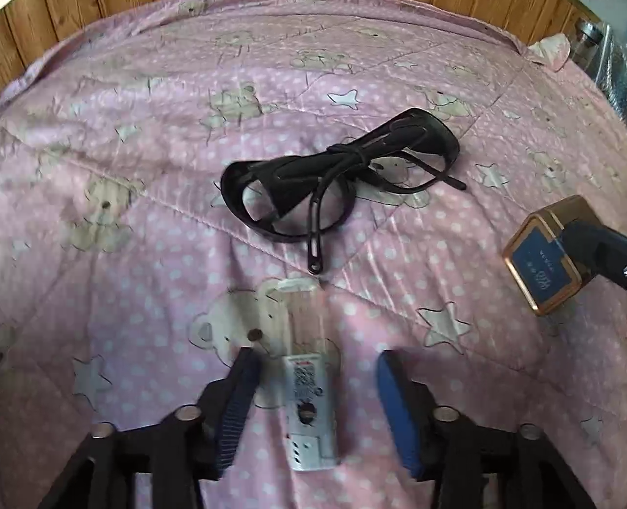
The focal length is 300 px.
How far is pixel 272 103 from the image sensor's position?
0.211 m

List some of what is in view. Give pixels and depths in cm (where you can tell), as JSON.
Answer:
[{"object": "white tube", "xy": [308, 381], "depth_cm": 11.6}, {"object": "black glasses", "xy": [342, 187]}]

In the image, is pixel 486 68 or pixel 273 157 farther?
pixel 486 68

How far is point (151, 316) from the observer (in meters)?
0.127

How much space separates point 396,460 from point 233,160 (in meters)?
0.185

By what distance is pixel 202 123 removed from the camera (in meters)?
0.197

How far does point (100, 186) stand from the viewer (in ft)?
0.546

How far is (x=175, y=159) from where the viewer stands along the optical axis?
0.178m

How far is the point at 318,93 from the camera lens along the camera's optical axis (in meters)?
0.221

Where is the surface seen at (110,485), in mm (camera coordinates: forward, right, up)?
(41, -47, -51)

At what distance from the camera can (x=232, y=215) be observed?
156mm

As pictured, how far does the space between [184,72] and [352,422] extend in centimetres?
32.3

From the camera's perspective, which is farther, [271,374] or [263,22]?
[263,22]

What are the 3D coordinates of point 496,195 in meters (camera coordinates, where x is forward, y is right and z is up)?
(0.179, 0.127, 0.044)

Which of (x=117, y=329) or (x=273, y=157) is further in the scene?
(x=273, y=157)

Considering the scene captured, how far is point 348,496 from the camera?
0.304 feet

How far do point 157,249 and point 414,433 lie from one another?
144 mm

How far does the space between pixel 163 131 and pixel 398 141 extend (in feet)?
0.545
